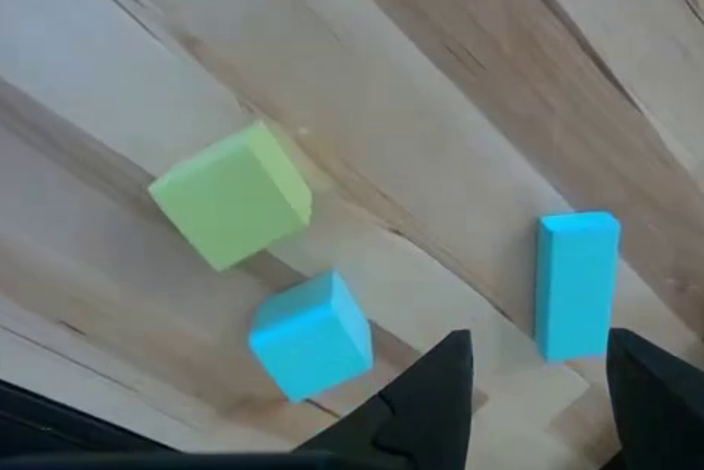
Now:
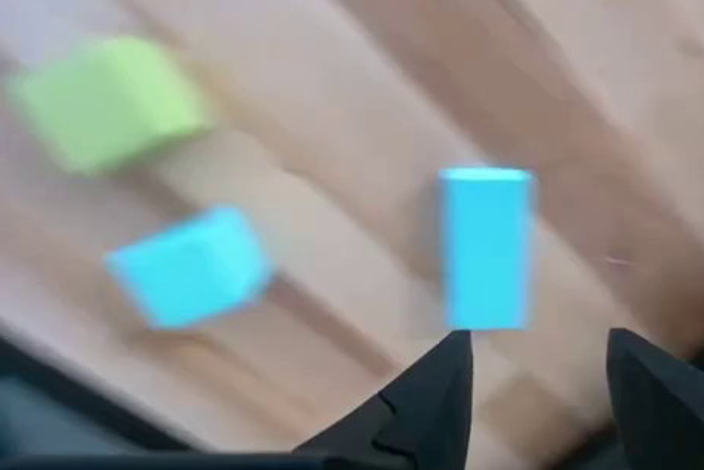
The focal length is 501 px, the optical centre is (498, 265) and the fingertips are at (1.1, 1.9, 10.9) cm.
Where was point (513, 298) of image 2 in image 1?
[599, 328]
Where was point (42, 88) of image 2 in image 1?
[173, 192]
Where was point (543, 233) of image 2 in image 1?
[621, 267]
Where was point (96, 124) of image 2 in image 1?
[238, 224]
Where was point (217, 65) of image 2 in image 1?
[323, 140]
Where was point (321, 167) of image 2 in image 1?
[421, 227]
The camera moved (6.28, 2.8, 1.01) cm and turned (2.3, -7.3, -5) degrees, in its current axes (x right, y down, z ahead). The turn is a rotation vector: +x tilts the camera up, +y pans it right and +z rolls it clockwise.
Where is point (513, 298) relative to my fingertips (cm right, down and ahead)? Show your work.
In image 1: (599, 328)
Lens distortion: small
Without the rotation = (599, 328) rotated by (-2.3, 7.3, 5) degrees = (661, 363)
Disparity in x = 661 - 513 = 148 px
Pixels from centre = 661 - 498 = 163 px
Depth = (focal length · move right - pixels from centre · move ahead) / disparity = (501 · 6.28 - 163 · 1.01) / 148 = (3146.28 - 164.63) / 148 = 2981.65 / 148 = 20.1 cm
Right of the camera = (x - centre x) · depth / focal length = (513 - 498) · 20.1 / 501 = 0.6 cm
Down from the camera = (y - centre y) · depth / focal length = (298 - 265) · 20.1 / 501 = 1.3 cm
Offset = (right, down, depth) - fingertips = (0.6, 1.3, 20.1) - (1.1, 1.9, 10.9) = (-0.5, -0.6, 9.2) cm
Between the fingers? no
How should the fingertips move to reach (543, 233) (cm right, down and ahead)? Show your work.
In image 1: (621, 267)
Lens distortion: small
Without the rotation = (621, 267) rotated by (-2.3, 7.3, 5) degrees = (690, 302)
Disparity in x = 690 - 543 = 147 px
Pixels from centre = 690 - 498 = 192 px
Depth = (focal length · move right - pixels from centre · move ahead) / disparity = (501 · 6.28 - 192 · 1.01) / 147 = (3146.28 - 193.92) / 147 = 2952.36 / 147 = 20.1 cm
Right of the camera = (x - centre x) · depth / focal length = (543 - 498) · 20.1 / 501 = 1.8 cm
Down from the camera = (y - centre y) · depth / focal length = (233 - 265) · 20.1 / 501 = -1.3 cm
Offset = (right, down, depth) - fingertips = (1.8, -1.3, 20.1) - (1.1, 1.9, 10.9) = (0.7, -3.2, 9.2) cm
Between the fingers? no
